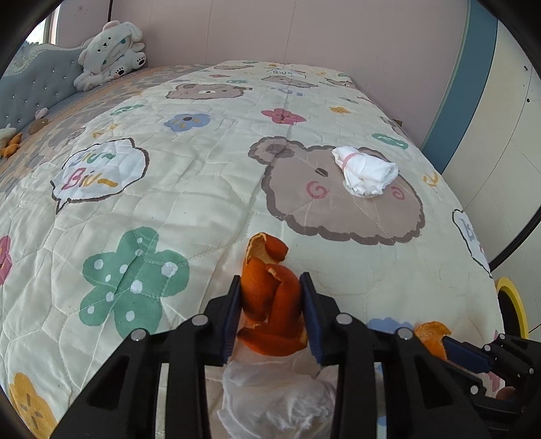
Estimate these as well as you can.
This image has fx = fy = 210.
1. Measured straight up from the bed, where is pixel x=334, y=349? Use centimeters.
It's 5.3 cm up.
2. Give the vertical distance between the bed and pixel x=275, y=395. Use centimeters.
Its height is 3.3 cm.
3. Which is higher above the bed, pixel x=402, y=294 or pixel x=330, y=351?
Pixel x=330, y=351 is higher.
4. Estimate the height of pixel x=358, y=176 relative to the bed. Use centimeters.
It's 2.0 cm up.
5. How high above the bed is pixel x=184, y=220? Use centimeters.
It's 0.0 cm up.
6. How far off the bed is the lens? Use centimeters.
The camera is at 12.7 cm.
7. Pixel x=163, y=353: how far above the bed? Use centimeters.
It's 4.4 cm up.
